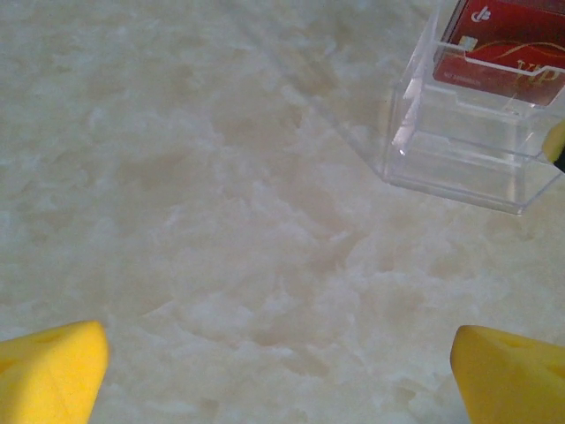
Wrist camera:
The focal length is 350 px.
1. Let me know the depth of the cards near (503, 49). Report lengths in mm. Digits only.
231
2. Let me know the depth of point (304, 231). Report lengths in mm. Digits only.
246
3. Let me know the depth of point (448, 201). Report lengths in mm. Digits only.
259
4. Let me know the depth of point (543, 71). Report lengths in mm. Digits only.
235
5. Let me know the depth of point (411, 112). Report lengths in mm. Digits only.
283
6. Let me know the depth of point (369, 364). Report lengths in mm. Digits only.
220
